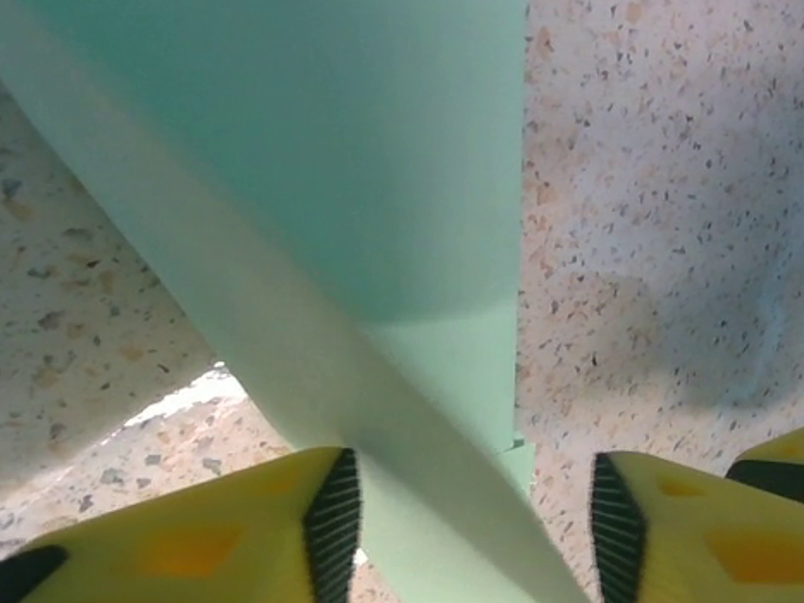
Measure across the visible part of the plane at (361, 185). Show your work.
Real size: about 7.1 cm
Edges: (191, 318), (524, 59)
Size in the image = sqrt((524 - 191)^2 + (318 - 59)^2) = 422 px
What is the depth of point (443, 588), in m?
0.130
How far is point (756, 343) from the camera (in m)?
0.209
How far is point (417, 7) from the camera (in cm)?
10.3
